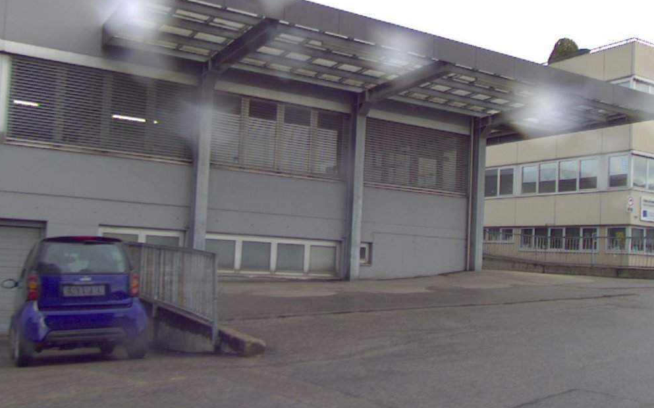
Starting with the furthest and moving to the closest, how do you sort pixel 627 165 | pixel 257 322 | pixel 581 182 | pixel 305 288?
pixel 581 182
pixel 627 165
pixel 305 288
pixel 257 322

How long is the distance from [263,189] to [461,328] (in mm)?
8445

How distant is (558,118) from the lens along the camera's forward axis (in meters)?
20.9

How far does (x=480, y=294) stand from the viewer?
14234 mm

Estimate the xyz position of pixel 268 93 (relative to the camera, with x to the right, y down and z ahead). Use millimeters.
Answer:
(-1527, -2718, 16819)

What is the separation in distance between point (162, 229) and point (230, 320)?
20.8 ft

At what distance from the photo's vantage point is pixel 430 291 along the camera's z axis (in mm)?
14898

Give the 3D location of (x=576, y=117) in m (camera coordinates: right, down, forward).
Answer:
(6.86, -2.29, 18.65)

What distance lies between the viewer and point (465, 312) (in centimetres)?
1096

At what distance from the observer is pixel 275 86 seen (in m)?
17.0

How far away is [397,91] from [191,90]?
17.0 ft

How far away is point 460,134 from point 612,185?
45.3ft

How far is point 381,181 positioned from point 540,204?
1784 centimetres

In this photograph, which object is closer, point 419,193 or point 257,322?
point 257,322

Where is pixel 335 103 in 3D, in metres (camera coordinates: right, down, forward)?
(0.22, -2.62, 17.93)

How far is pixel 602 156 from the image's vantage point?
31.4 meters

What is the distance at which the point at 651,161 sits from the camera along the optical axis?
113 ft

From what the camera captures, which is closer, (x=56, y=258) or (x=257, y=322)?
(x=56, y=258)

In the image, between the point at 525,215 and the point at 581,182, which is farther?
the point at 581,182

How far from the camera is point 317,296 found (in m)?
13.1

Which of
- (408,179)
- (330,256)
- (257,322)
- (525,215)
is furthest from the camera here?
(525,215)

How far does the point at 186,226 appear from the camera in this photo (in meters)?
15.5

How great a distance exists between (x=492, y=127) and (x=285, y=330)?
13265 mm
